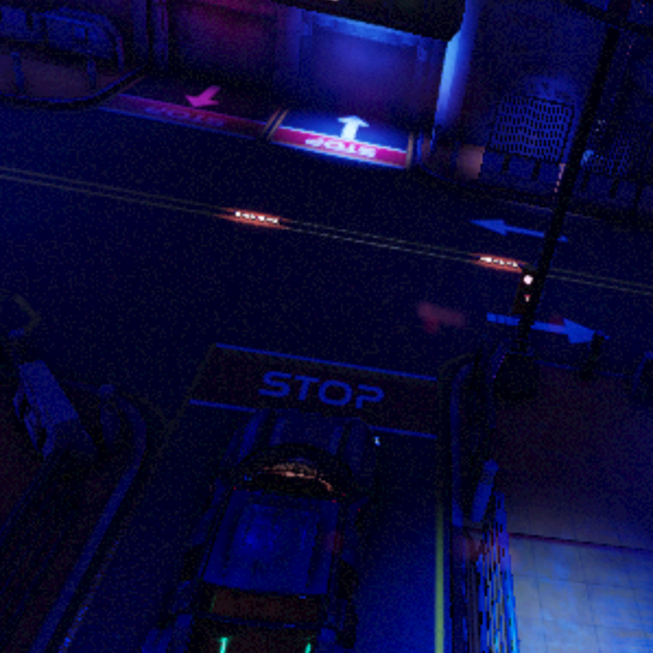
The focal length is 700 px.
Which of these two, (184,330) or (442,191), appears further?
(442,191)

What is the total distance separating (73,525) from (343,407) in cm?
470

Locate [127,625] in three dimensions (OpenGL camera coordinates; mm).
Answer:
(-2263, -3527, -8356)

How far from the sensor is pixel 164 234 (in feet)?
56.7

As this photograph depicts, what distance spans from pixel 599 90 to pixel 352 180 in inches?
479

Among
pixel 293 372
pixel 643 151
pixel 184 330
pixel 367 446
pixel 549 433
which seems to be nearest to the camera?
pixel 367 446

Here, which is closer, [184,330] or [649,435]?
[649,435]

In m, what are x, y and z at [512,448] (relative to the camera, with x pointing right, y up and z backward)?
(3.17, -2.09, -11.37)

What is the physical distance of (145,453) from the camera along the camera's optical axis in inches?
422

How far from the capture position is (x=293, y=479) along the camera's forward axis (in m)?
8.26

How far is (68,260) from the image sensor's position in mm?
15733

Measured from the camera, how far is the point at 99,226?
17273mm

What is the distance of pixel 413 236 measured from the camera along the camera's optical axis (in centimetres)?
1896

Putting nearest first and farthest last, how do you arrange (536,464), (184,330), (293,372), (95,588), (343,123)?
(95,588)
(536,464)
(293,372)
(184,330)
(343,123)

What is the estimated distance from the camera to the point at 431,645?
324 inches

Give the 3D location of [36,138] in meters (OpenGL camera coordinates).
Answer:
(-7.42, 4.78, -21.31)

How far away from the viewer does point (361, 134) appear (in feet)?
85.4

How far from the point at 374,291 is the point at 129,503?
7.83 metres

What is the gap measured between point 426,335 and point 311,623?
28.8ft

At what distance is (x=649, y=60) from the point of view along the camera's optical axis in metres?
22.8

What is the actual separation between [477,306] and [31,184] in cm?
1092

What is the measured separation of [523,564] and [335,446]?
10.2 feet
